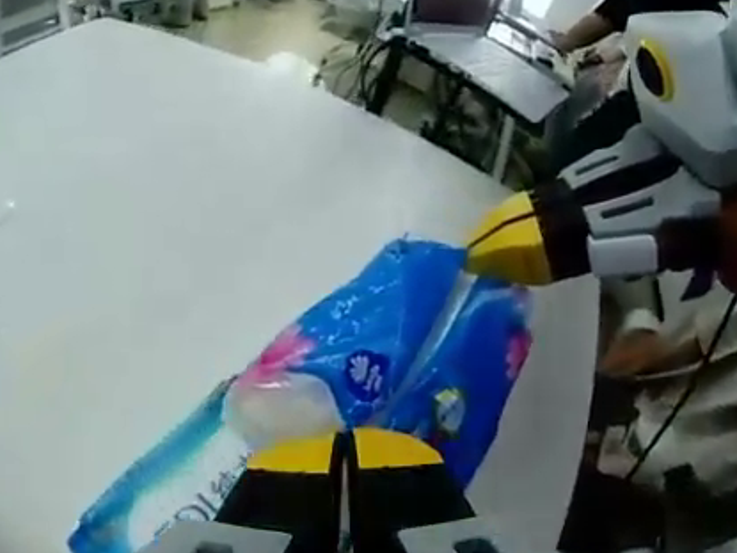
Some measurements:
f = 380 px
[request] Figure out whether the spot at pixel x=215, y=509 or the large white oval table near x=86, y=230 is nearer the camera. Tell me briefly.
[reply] The closer one is the spot at pixel x=215, y=509.
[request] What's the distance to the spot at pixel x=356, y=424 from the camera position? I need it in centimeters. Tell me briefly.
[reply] Its depth is about 11.4 centimetres.
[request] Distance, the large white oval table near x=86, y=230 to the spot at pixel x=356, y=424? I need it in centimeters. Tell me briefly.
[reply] Best guess: 29.8 centimetres.
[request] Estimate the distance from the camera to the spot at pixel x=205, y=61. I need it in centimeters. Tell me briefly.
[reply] Approximately 50.7 centimetres.
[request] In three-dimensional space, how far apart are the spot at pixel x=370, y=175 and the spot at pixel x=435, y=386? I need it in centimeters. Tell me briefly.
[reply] It's about 32.6 centimetres.
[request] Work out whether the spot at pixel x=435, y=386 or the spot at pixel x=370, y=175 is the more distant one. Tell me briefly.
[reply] That would be the spot at pixel x=370, y=175.
